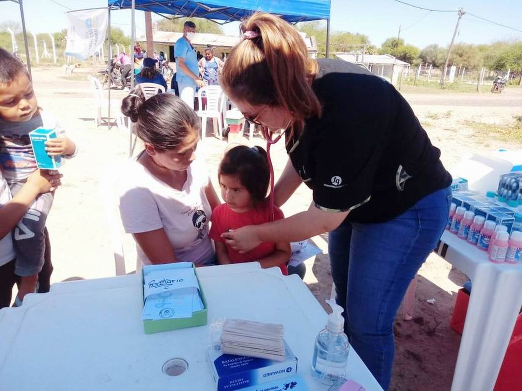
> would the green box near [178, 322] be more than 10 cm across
yes
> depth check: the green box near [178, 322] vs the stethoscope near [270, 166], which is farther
Measured from the camera, the farther of the green box near [178, 322] and the stethoscope near [270, 166] is the stethoscope.
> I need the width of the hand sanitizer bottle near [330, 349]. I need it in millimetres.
A grasp on the hand sanitizer bottle near [330, 349] requires a jaw opening of about 65 mm.
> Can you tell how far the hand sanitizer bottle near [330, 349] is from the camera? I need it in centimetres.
The hand sanitizer bottle near [330, 349] appears at a camera distance of 102.7 cm.
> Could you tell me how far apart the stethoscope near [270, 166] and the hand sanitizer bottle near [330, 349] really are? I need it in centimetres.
The Euclidean distance from the stethoscope near [270, 166] to the hand sanitizer bottle near [330, 349] measures 70.6 cm.
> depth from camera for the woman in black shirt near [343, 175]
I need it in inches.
The woman in black shirt near [343, 175] appears at a camera distance of 49.4 in.
